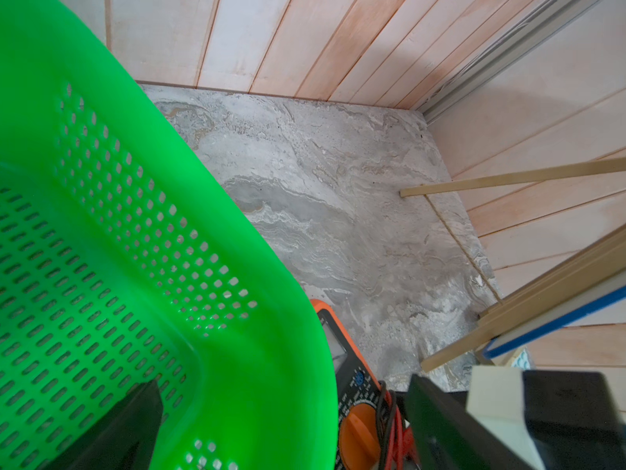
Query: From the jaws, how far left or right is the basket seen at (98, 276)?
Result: left: 11.6 cm
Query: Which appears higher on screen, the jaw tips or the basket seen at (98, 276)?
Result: the basket seen at (98, 276)
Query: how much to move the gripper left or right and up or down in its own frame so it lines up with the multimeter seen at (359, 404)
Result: right: 6.2 cm, then down: 12.3 cm
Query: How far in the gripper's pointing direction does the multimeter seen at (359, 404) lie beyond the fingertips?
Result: roughly 7.4 cm
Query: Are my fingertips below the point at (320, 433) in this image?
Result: no
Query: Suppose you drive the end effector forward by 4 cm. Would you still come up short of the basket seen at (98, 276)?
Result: yes
